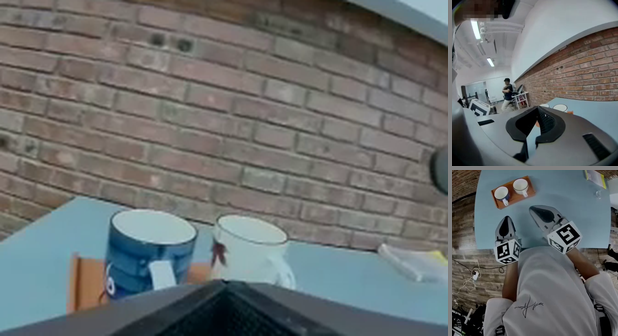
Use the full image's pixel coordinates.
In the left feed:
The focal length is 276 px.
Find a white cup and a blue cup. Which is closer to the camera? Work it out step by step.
White cup: at (254, 250), depth ≈ 25.2 cm
Blue cup: at (149, 254), depth ≈ 20.3 cm
Comparison: 20.3 < 25.2
Closer: blue cup
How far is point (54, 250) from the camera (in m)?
0.400
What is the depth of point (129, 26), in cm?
65.5
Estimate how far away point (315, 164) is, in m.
0.706
